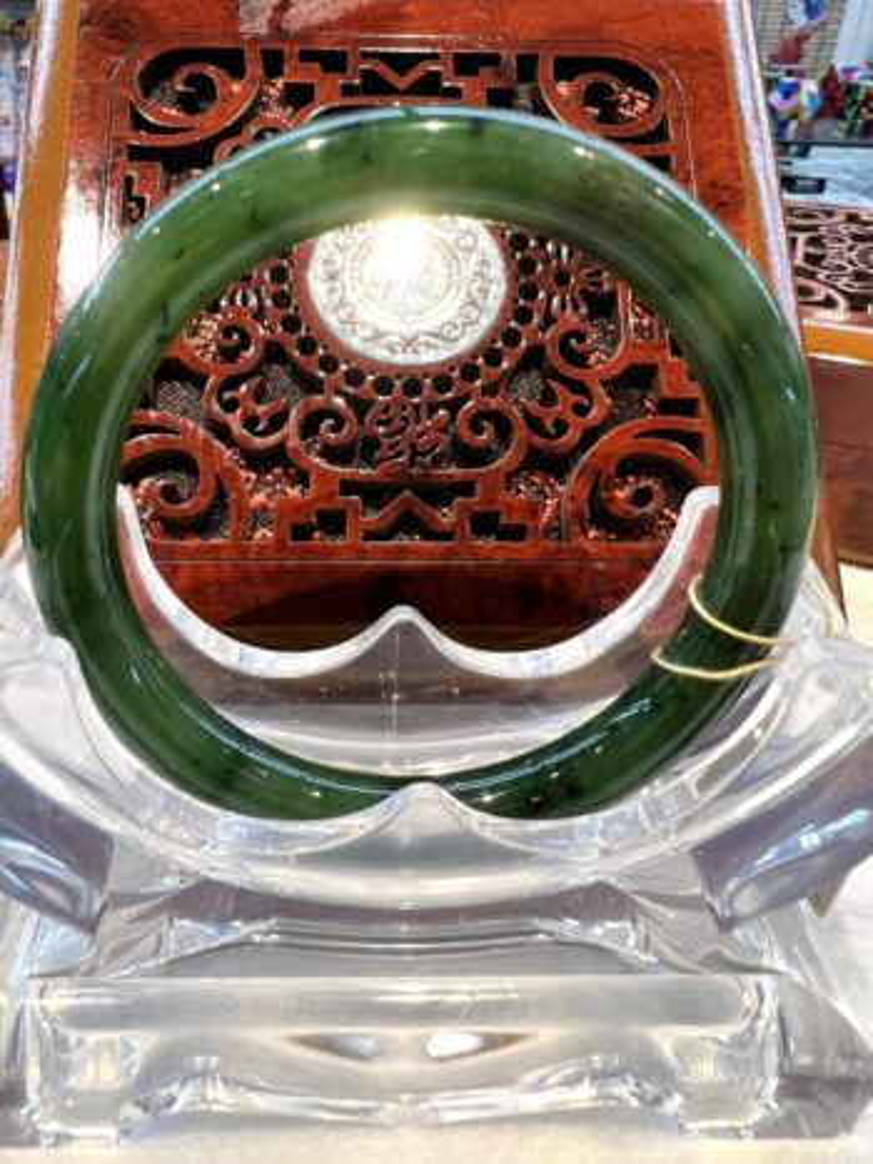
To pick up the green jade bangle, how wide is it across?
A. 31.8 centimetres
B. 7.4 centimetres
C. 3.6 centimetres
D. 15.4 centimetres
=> B.
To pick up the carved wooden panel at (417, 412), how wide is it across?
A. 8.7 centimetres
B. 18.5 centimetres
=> A.
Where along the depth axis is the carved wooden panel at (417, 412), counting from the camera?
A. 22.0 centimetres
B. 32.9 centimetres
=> A.
